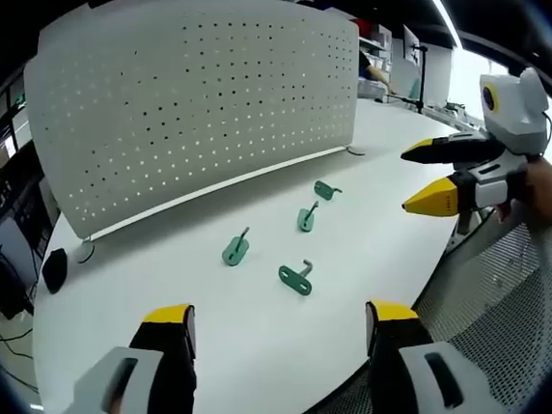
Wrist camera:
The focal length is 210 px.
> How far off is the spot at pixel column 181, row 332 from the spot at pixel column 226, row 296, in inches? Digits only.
5.9
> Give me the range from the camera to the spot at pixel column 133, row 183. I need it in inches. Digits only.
11.4
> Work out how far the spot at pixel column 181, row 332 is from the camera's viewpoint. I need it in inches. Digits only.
2.8
